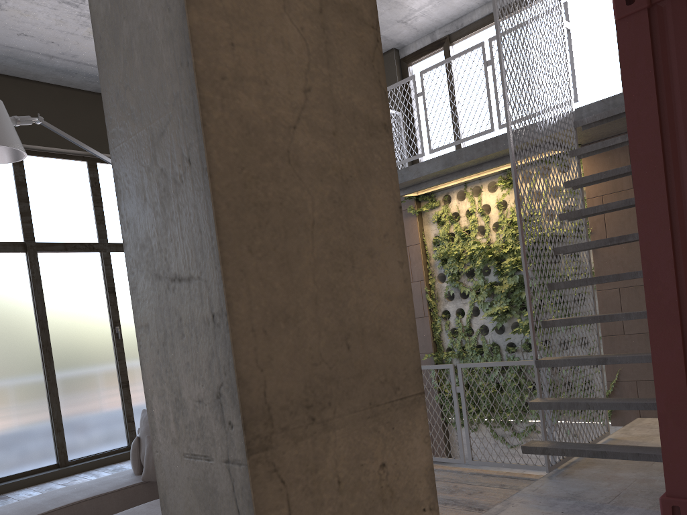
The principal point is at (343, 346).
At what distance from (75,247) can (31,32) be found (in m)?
2.60

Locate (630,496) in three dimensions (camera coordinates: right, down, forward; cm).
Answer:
(195, 102, 398)

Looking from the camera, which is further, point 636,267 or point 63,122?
point 63,122

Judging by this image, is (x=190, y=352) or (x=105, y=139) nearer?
(x=190, y=352)

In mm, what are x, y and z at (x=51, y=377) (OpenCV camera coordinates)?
(-3794, 405, 7657)

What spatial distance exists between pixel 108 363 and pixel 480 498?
5.76 metres

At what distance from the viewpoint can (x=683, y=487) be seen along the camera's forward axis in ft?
10.7

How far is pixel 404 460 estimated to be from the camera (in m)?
1.32

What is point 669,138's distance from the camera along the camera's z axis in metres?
3.13

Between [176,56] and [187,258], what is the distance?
345 millimetres

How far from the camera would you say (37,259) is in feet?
25.0

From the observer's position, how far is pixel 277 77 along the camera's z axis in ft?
3.66

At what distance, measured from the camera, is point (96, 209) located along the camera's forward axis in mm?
8257

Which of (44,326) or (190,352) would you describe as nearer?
(190,352)

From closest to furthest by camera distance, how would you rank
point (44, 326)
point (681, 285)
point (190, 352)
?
point (190, 352)
point (681, 285)
point (44, 326)

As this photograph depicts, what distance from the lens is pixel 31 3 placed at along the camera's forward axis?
5955 millimetres

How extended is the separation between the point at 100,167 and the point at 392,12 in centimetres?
448

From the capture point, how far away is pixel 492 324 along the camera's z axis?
758 cm

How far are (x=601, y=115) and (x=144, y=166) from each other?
523cm

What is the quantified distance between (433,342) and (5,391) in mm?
5534

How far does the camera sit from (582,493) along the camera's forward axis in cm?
416

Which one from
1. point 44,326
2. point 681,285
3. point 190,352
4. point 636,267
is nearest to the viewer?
point 190,352

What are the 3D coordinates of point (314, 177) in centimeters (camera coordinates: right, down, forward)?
(-6, -34, 117)
